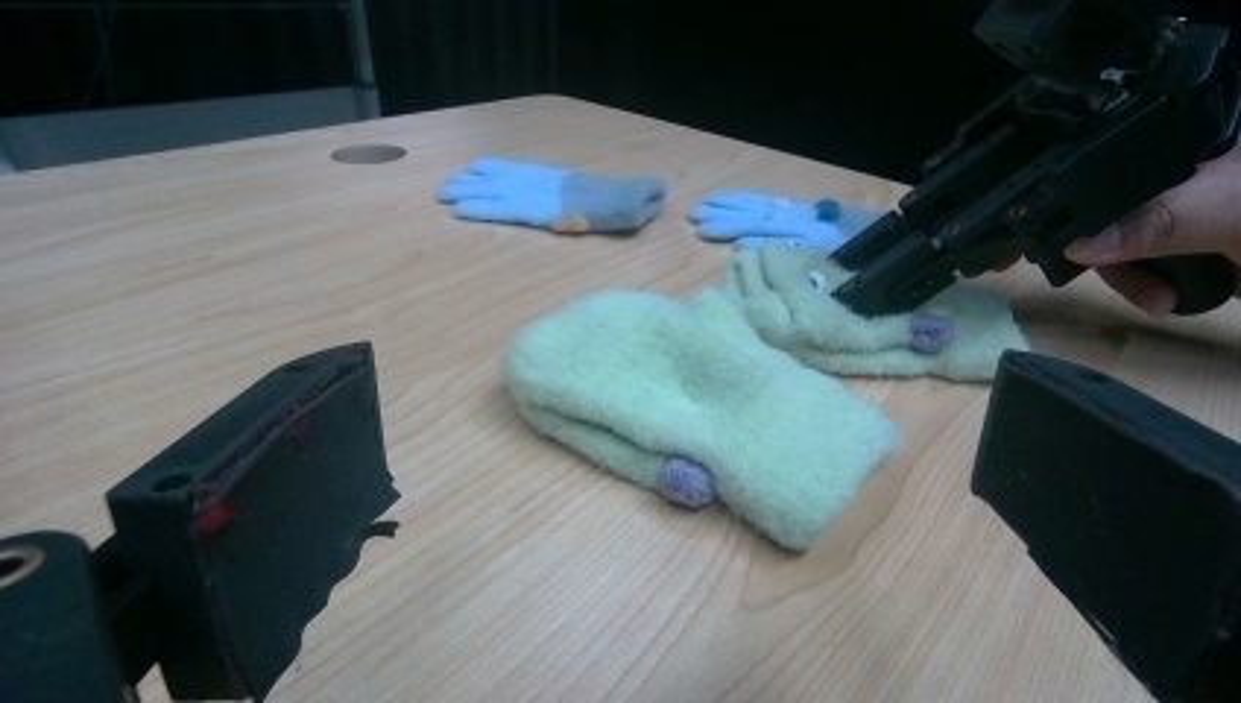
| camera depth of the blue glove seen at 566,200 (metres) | 0.350 |
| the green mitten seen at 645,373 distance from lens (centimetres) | 19.5 |
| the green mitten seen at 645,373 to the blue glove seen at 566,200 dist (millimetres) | 183 |
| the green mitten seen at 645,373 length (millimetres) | 104 |
